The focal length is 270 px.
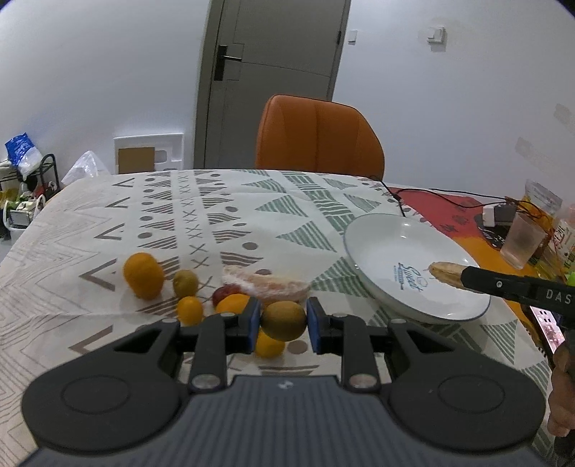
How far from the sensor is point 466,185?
80.7 cm

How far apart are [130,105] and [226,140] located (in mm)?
658

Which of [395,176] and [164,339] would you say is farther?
[395,176]

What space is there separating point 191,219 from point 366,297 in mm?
238

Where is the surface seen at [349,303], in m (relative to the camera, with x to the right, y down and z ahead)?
(0.065, 0.064, 0.259)

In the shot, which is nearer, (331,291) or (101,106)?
(331,291)

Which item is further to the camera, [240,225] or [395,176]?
[395,176]

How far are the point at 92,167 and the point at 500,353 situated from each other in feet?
5.660

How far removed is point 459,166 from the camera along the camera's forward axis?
827mm

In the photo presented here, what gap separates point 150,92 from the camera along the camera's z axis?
124.1cm

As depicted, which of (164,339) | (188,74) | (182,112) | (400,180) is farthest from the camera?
(182,112)

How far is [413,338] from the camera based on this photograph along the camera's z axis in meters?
0.083

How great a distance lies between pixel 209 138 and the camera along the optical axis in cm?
152.5

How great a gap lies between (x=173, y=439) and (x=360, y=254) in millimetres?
293

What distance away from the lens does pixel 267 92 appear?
1473 millimetres

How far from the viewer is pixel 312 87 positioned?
5.030 feet

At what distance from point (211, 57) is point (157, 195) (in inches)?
52.02

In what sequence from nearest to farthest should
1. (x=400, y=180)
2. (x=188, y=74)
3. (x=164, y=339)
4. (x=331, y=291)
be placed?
1. (x=164, y=339)
2. (x=331, y=291)
3. (x=400, y=180)
4. (x=188, y=74)

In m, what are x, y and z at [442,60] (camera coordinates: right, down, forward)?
(0.648, -0.740, 0.768)

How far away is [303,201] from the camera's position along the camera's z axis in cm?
43.6

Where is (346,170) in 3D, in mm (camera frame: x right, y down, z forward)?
(207, -236, 870)

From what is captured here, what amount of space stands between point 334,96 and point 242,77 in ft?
2.048

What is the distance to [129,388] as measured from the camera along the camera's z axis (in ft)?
0.164
